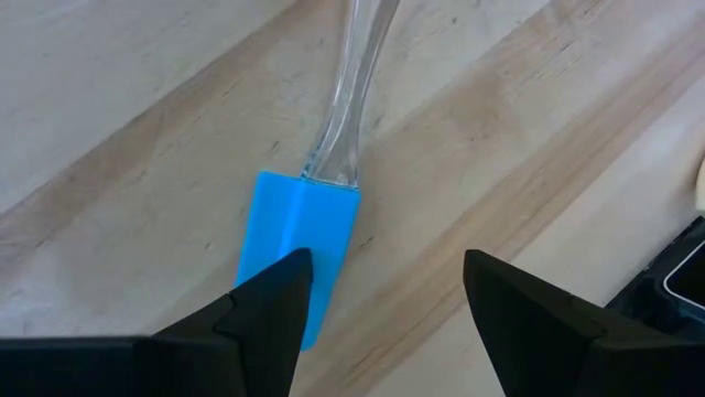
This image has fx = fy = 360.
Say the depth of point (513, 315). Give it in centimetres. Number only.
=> 7.8
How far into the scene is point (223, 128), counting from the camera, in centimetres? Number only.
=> 9.3
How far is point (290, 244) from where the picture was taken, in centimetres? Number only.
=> 10.1
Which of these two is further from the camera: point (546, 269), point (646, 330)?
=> point (546, 269)
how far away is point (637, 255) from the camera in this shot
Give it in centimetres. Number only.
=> 15.7
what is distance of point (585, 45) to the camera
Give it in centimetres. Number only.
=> 12.2
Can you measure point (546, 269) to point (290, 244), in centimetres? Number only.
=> 10.5
